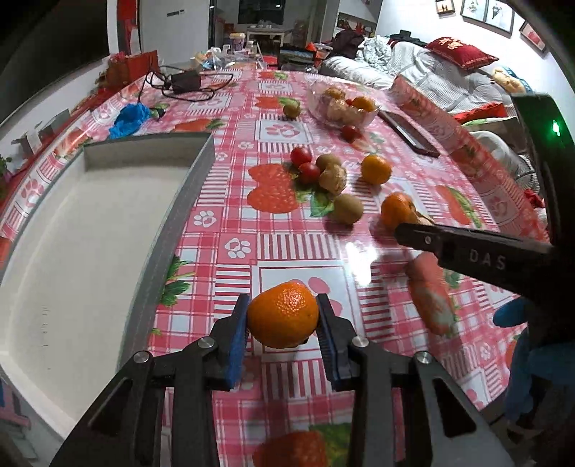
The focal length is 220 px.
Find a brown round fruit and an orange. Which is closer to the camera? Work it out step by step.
Brown round fruit: pixel (326, 159), depth ≈ 20.6 cm
Orange: pixel (284, 313), depth ≈ 9.1 cm
Depths: 9.1 < 20.6
Closer to the camera: orange
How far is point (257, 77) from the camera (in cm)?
45.4
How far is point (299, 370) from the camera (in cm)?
11.8
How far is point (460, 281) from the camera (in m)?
0.168
